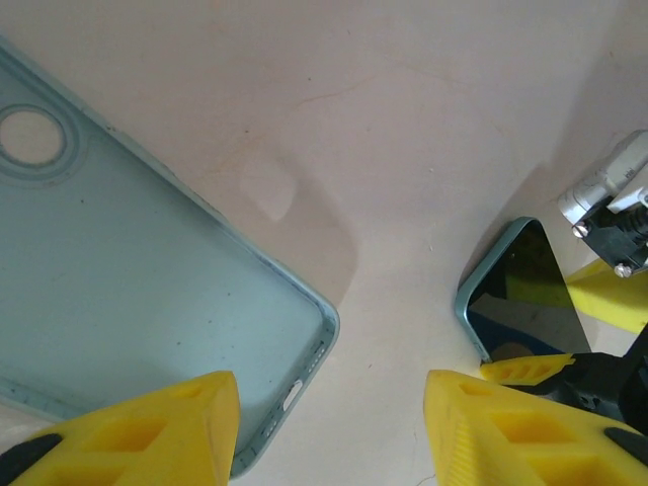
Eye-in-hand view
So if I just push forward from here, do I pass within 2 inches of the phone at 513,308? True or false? false
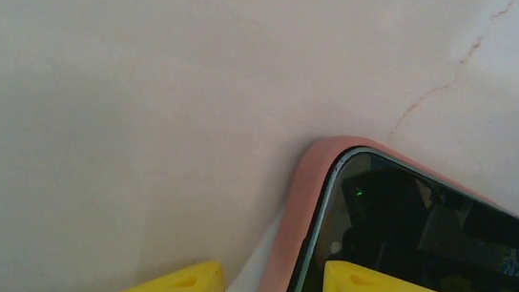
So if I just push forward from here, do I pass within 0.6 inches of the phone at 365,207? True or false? false
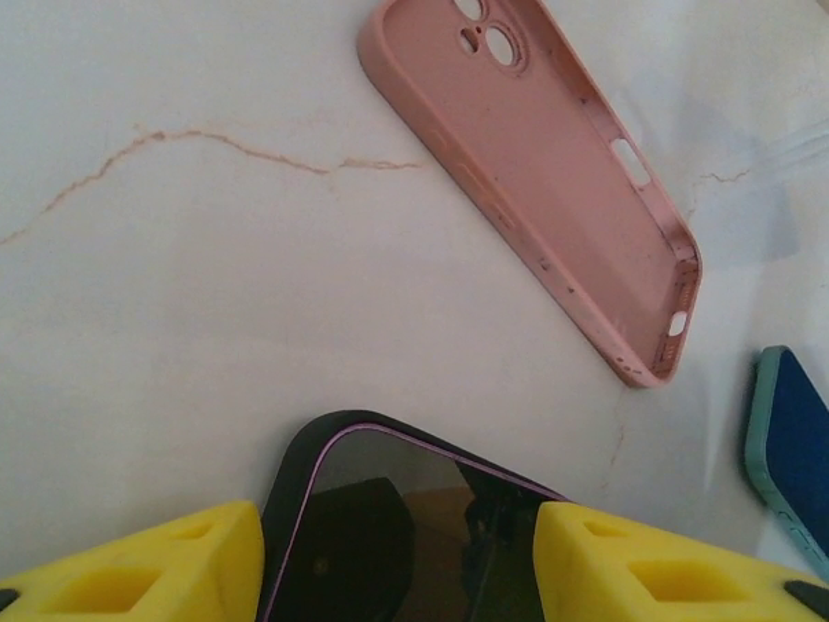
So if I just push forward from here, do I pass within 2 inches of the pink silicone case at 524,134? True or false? false
